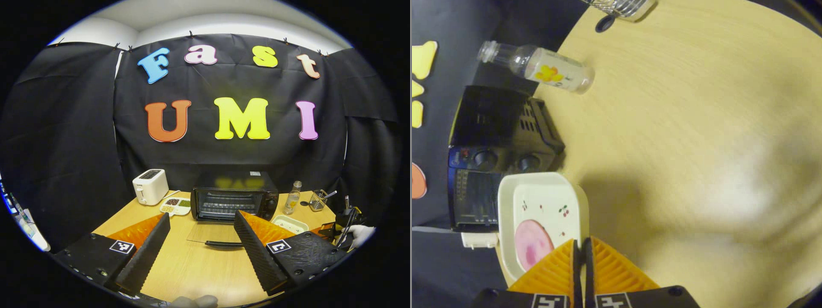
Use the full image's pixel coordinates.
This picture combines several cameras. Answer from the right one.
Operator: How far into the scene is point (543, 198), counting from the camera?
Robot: approximately 0.19 m
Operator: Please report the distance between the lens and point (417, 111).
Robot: approximately 0.37 m
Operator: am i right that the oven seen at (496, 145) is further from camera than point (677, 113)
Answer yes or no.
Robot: yes
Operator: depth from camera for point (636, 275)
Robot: approximately 0.09 m
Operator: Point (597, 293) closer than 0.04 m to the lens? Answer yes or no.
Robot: no
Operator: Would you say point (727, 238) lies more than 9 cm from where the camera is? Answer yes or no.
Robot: yes
